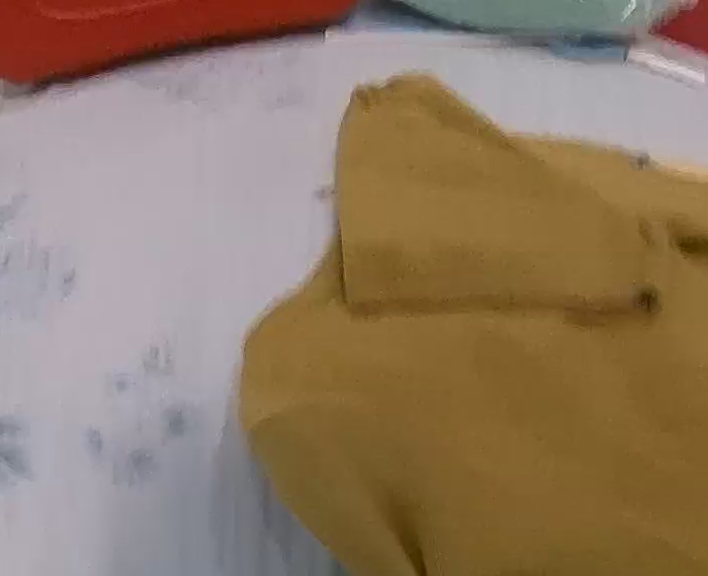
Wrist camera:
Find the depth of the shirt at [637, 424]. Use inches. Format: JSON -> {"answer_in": 8.1}
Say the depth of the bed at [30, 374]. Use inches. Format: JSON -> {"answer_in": 9.8}
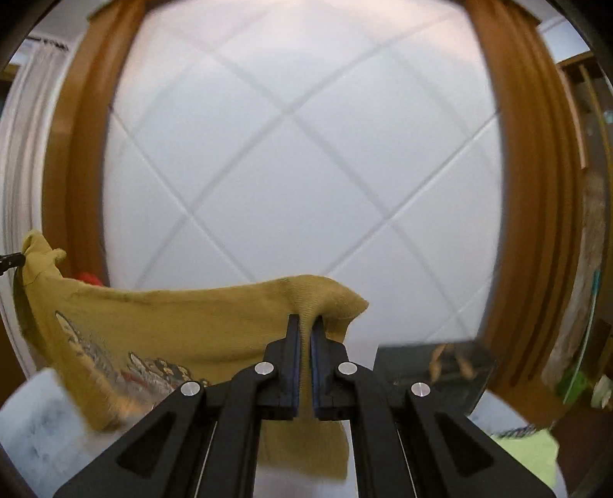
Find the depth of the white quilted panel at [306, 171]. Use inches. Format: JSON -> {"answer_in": 25.4}
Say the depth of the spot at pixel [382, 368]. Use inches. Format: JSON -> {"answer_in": 15.7}
